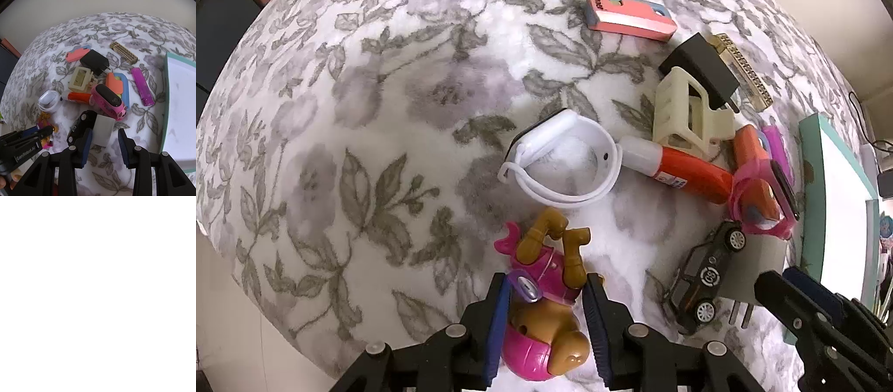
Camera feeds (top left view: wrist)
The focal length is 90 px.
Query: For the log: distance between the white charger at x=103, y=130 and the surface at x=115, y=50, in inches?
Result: 7 in
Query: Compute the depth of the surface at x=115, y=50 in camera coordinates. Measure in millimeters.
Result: 209 mm
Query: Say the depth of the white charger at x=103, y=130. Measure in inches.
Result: 5 in
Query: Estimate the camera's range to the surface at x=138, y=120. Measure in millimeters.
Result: 149 mm
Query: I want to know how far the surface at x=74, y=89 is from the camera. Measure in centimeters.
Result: 18 cm
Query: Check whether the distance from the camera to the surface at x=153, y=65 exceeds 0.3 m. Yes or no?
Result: no
